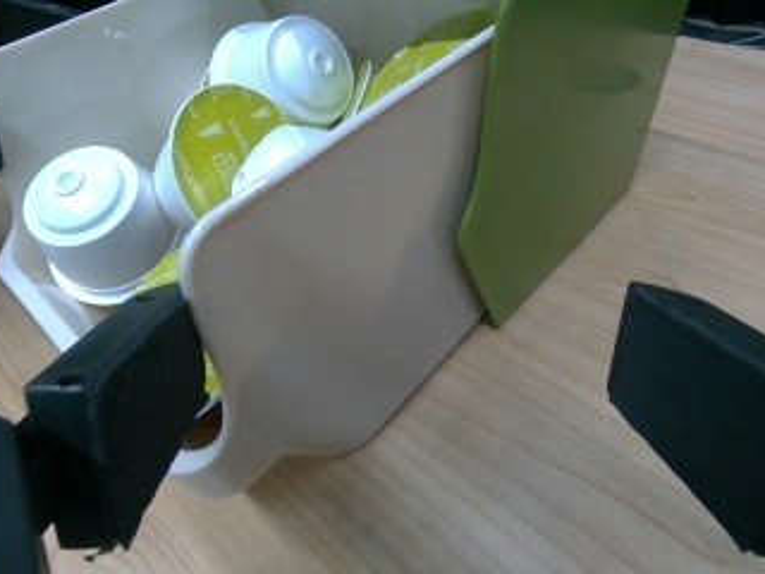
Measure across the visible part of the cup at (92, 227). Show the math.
Physical size ≈ 3.6 cm
Edge pixels: (46, 253), (153, 194)
Size in the image = √((153 - 46)² + (253 - 194)²) = 122 px
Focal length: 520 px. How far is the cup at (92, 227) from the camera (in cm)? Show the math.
Depth = focal length × physical size / size in the image = 520 × 3.6 / 122 = 15.3 cm
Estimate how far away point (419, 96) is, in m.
0.107
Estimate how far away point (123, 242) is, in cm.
16.2
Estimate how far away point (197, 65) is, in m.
0.203
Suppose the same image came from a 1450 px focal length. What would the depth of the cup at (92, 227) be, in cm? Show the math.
Depth = focal length × physical size / size in the image = 1450 × 3.6 / 122 = 42.8 cm
